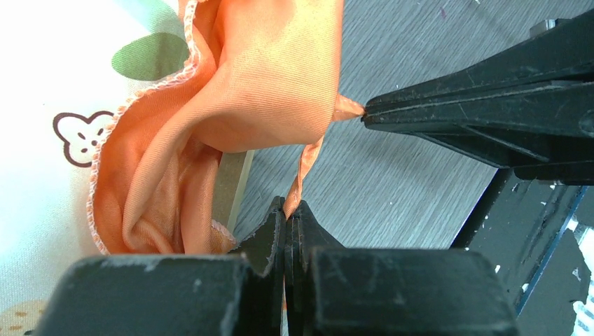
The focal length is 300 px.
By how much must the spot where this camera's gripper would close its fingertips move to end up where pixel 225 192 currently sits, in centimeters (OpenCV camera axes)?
(-2.6, -0.8, -2.4)

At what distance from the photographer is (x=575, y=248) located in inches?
9.59

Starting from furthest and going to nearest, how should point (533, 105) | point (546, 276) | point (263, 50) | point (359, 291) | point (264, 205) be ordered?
point (546, 276) > point (264, 205) > point (533, 105) > point (263, 50) > point (359, 291)

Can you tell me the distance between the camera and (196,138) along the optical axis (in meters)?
0.107

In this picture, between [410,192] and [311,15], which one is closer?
[311,15]

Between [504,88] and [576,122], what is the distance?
24 mm

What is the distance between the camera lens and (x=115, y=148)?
0.084m

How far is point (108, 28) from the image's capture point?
0.087m

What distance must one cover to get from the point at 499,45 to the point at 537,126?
206 millimetres

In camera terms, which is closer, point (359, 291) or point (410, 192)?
point (359, 291)

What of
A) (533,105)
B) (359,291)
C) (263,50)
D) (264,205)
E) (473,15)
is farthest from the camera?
(473,15)

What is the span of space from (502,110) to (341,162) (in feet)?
0.421

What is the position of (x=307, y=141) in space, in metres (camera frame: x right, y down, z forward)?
(0.003, -0.008, 0.096)

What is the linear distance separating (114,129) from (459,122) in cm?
11.9

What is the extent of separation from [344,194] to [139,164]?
6.44 inches

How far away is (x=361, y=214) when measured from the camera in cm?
22.7

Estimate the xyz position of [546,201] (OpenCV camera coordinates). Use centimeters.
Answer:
(20.7, 2.7, 24.8)

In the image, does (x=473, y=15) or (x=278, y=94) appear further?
(x=473, y=15)

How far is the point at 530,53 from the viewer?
4.13 inches

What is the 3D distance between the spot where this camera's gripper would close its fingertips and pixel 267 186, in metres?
0.073

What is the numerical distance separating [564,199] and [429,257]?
0.299 meters

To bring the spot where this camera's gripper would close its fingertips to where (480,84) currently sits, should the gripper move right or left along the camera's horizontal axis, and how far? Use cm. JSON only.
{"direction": "right", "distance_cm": 7.2}

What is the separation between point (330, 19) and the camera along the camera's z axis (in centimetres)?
8.6

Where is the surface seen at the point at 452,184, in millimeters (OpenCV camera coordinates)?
(123, 13, 240)

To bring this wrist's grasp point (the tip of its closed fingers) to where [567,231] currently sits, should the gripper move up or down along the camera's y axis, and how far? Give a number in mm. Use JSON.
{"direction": "down", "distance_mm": 33}

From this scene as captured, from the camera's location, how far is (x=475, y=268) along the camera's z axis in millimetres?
34

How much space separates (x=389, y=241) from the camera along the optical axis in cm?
22.8
